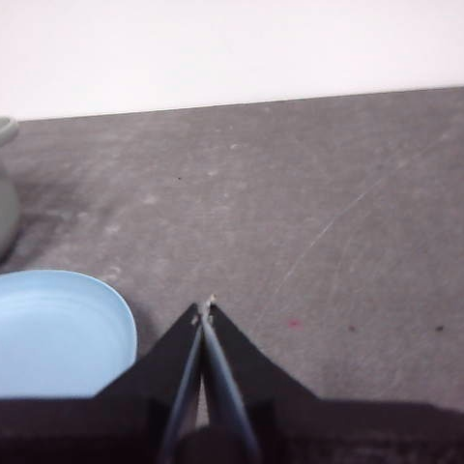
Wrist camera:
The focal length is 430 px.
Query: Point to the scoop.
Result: Scoop not found.
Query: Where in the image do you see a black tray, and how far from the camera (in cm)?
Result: No black tray in view.
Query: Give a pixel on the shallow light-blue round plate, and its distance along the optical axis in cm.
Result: (3, 338), 31.8 centimetres
